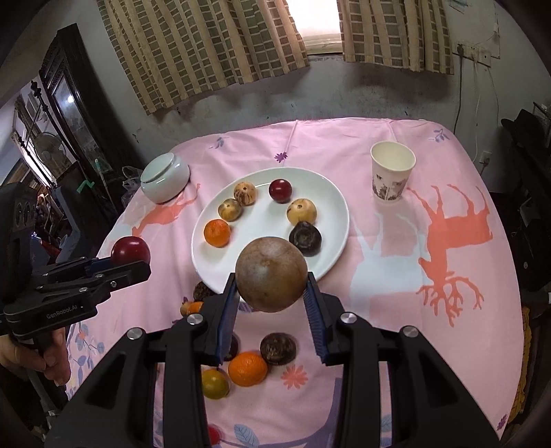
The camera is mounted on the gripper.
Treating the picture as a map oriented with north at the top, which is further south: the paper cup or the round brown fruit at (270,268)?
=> the round brown fruit
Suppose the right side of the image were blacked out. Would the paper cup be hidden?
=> yes
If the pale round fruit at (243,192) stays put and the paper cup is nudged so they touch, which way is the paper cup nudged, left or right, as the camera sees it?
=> left
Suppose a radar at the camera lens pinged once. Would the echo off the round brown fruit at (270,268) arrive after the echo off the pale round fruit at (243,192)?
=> no
